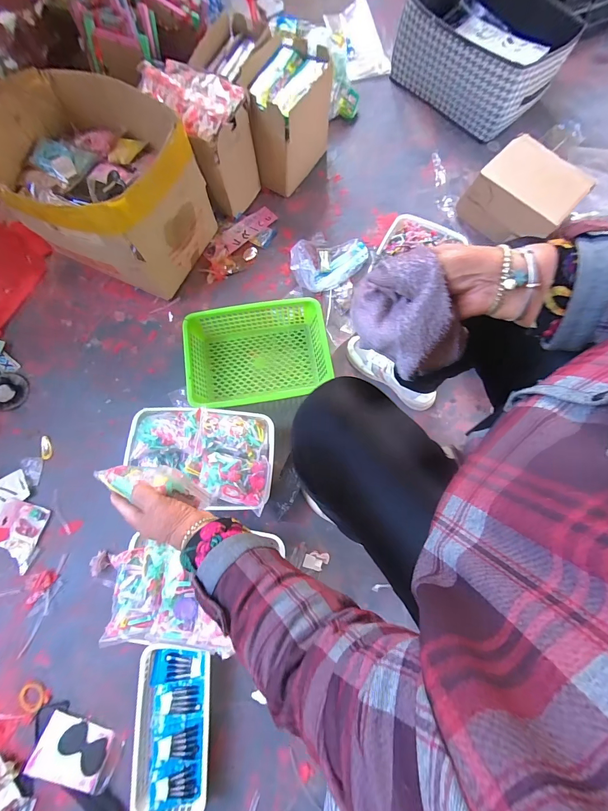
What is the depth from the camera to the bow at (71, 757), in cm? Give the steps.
Edges: (37, 740), (114, 767)
Real size parallel to the image plane ~ 15.2 cm
Size in the image = sqrt((114 - 37)**2 + (767 - 740)**2) = 82 px
Focal length ~ 330 px
Distance = focal length * real size / size in the image = 330 * 15.2 / 82 = 61.2 cm
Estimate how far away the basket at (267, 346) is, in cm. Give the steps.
Edges: (184, 364), (328, 342)
Real size parallel to the image plane ~ 35.1 cm
Size in the image = sqrt((328 - 184)**2 + (364 - 342)**2) = 146 px
Distance = focal length * real size / size in the image = 330 * 35.1 / 146 = 79.3 cm
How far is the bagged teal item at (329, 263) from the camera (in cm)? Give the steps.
Edges: (290, 260), (367, 260)
Real size parallel to the image plane ~ 20.8 cm
Size in the image = 367 - 290 = 77 px
Distance = focal length * real size / size in the image = 330 * 20.8 / 77 = 89.1 cm
